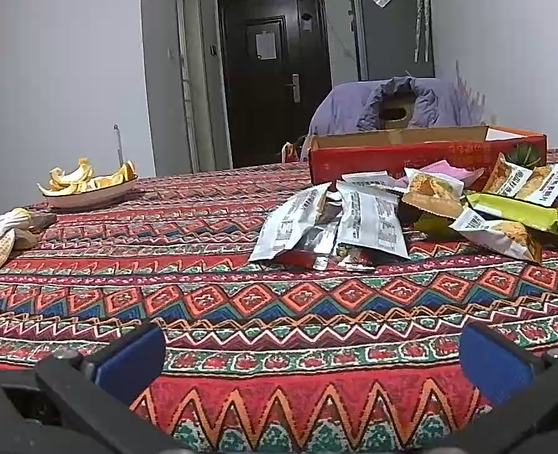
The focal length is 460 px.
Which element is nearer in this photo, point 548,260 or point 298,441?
point 298,441

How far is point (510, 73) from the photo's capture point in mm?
1705

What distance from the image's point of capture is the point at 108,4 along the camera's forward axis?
2691 millimetres

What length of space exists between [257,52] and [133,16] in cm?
224.1

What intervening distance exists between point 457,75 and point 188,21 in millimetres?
2658

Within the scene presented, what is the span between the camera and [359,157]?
56.2cm

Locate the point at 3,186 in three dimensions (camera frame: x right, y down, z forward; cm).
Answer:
(-214.5, -29.2, 311.9)

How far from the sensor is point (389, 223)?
15.09 inches

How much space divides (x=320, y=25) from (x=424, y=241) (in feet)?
15.59

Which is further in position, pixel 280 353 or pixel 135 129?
pixel 135 129

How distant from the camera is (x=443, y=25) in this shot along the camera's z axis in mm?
2624

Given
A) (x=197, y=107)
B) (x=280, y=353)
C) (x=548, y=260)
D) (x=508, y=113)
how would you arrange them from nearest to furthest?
(x=280, y=353)
(x=548, y=260)
(x=508, y=113)
(x=197, y=107)

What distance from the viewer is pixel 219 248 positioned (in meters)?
0.45

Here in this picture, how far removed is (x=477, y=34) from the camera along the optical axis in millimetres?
2031

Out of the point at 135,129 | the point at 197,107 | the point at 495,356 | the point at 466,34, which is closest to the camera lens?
the point at 495,356

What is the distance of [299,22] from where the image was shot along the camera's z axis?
4.64 meters

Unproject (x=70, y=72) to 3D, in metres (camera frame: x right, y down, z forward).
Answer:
(-1.459, -1.043, 2.838)

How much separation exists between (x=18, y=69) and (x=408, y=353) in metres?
3.51

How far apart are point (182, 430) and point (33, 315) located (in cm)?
18.9

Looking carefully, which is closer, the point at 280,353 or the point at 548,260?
the point at 280,353

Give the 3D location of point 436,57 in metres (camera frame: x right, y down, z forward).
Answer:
(1.091, -1.190, 2.953)

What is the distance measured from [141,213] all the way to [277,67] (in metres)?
4.49

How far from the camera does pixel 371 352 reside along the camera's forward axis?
23.5 centimetres
